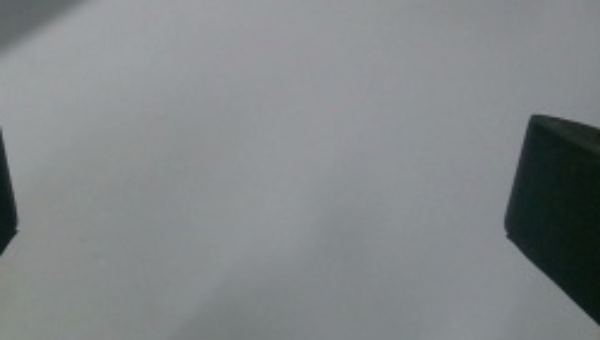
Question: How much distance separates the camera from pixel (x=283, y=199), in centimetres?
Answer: 17.3

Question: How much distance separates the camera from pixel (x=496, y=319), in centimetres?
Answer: 15.8

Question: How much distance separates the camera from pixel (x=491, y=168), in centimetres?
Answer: 18.8

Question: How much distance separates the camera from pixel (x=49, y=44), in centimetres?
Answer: 20.3

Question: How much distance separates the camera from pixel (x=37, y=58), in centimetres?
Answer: 19.9

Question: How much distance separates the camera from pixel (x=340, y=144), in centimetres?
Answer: 18.7

